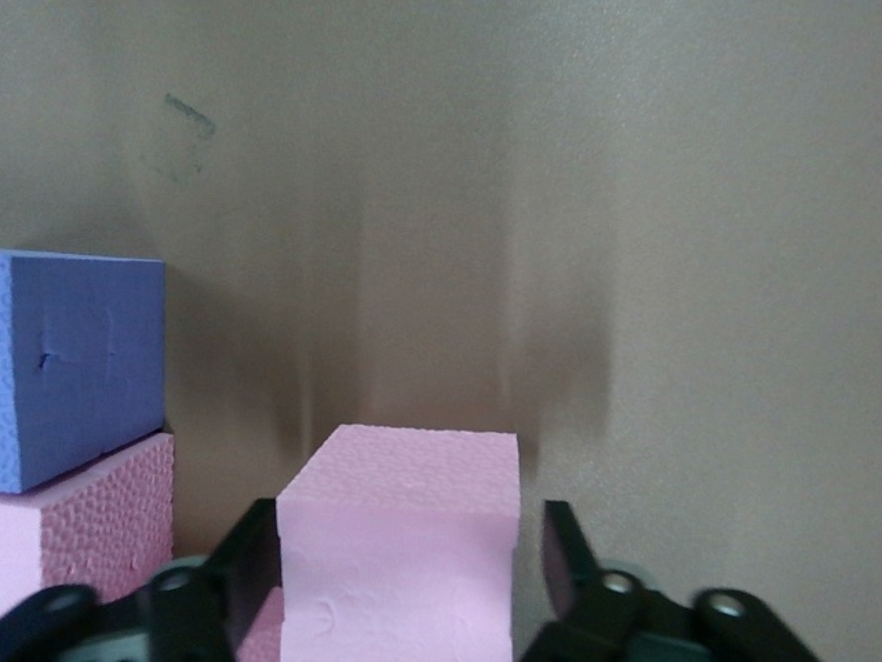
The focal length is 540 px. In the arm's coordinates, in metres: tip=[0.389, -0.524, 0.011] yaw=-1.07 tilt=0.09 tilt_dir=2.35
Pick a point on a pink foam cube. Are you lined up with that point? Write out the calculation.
Pink foam cube: pixel (400, 517)
Spot straight below the gripper: (411, 539)
Error right in the image ≈ 0.003 m
Error up in the image ≈ 0.024 m
Image right, in the arm's axes = (cos(yaw), sin(yaw)) = (cos(-1.07), sin(-1.07)) = (0.480, -0.877)
Image up, in the arm's axes = (-sin(yaw), cos(yaw)) = (0.877, 0.480)
Move = error right · image right + error up · image up = 0.003 · (0.480, -0.877) + 0.024 · (0.877, 0.480) = (0.022, 0.009) m
Goal = tip + move = (0.389, -0.524) + (0.022, 0.009) = (0.411, -0.515) m
Length of the move = √(0.022² + 0.009²) = 0.024 m
Lined up (within 0.02 m)? 0.024 ≥ 0.02, so no
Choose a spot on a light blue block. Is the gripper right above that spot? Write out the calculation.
Light blue block: pixel (80, 316)
Spot straight below the gripper: (411, 539)
Error right in the image ≈ -0.089 m
Error up in the image ≈ 0.071 m
Image right, in the arm's axes = (cos(yaw), sin(yaw)) = (cos(-1.07), sin(-1.07)) = (0.480, -0.877)
Image up, in the arm's axes = (-sin(yaw), cos(yaw)) = (0.877, 0.480)
Move = error right · image right + error up · image up = -0.089 · (0.480, -0.877) + 0.071 · (0.877, 0.480) = (0.020, 0.112) m
Goal = tip + move = (0.389, -0.524) + (0.020, 0.112) = (0.409, -0.412) m
Length of the move = √(0.020² + 0.112²) = 0.114 m
Lined up (within 0.02 m)? 0.114 ≥ 0.02, so no
